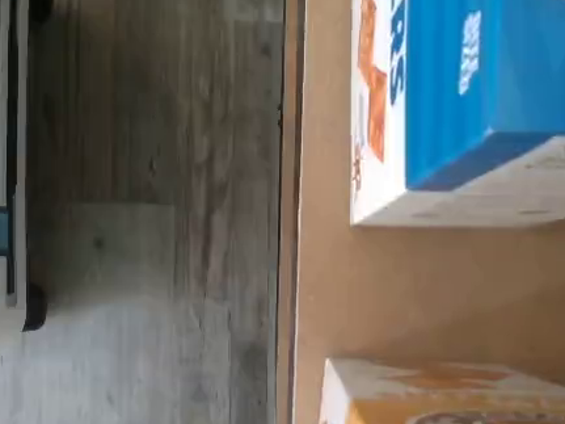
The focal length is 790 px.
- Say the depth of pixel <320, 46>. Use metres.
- About 0.33 metres.
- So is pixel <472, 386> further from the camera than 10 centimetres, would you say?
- Yes
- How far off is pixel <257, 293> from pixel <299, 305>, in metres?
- About 0.72 metres.
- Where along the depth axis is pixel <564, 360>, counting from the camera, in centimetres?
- Maybe 32 centimetres.
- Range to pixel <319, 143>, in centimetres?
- About 33 centimetres from the camera.
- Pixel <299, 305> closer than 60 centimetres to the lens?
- Yes
